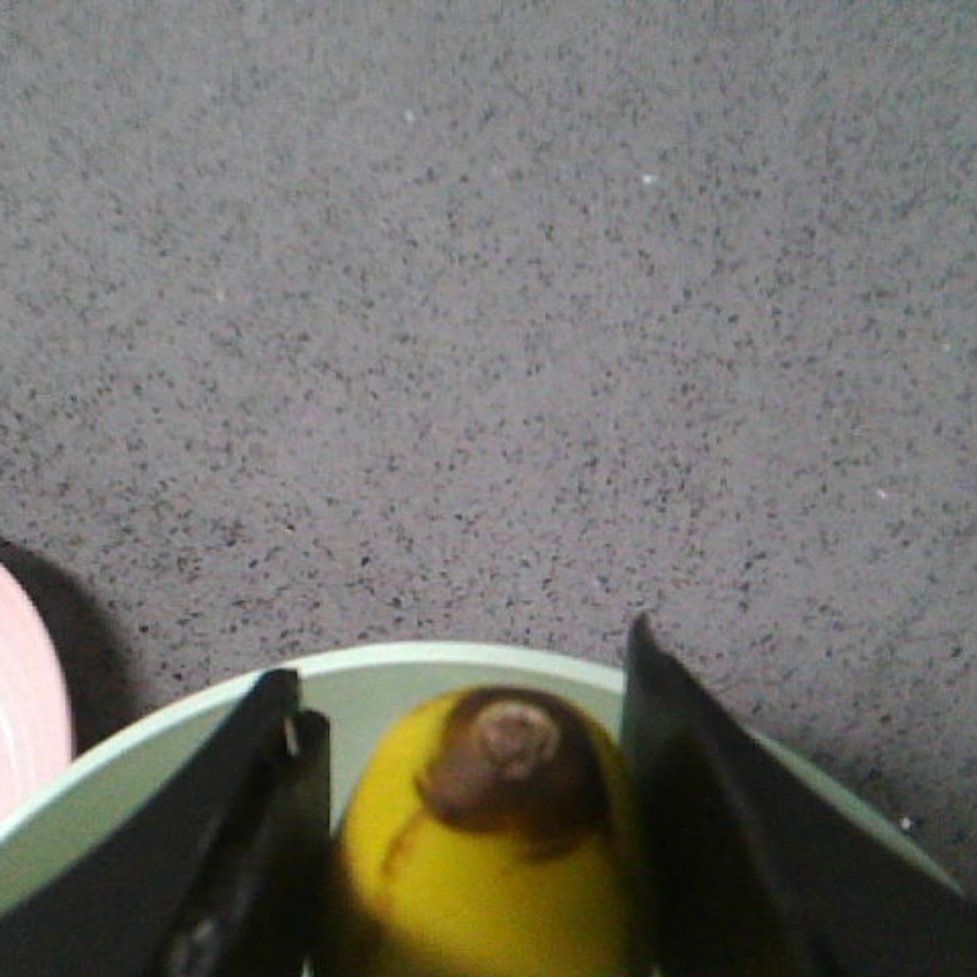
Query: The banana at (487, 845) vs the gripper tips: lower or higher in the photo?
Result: The banana at (487, 845) is lower in the photo.
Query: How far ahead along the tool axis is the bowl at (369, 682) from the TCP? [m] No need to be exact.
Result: 0.05 meters more.
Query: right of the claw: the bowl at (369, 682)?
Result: no
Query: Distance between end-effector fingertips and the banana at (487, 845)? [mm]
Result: 30 millimeters away.
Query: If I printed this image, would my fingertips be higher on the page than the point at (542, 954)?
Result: Yes.
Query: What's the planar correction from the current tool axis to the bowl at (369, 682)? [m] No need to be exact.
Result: It's 0.02 meters left and 0.02 meters down in the gripper's frame.
